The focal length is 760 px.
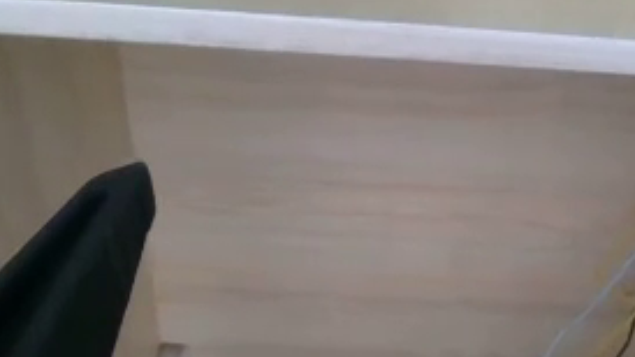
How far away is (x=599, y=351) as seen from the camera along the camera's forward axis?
1.107 meters

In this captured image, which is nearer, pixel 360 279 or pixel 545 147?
pixel 545 147

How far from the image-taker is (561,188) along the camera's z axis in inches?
37.67

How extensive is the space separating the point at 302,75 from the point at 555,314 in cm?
52.5

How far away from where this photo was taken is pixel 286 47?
0.400 m

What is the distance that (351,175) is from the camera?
96.5cm

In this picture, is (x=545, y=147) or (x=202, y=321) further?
(x=202, y=321)

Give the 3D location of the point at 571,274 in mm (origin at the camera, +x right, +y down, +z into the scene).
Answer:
(360, 137, 1040)

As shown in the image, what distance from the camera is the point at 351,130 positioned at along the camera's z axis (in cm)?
92.8

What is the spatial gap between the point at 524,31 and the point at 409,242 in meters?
0.665

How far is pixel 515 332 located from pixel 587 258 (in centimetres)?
17.1

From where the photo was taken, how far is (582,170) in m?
0.938

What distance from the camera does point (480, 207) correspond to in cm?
98.4

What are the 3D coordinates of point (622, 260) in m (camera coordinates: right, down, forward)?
(0.425, 0.115, 1.015)

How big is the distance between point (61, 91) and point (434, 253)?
20.97 inches

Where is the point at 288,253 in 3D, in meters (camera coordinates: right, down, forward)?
(-0.038, 0.106, 1.053)

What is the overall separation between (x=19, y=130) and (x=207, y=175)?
1.102 feet

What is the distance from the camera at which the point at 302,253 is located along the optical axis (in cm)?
105.1

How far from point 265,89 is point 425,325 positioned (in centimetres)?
45.0

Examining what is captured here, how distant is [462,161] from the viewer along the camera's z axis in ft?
3.089
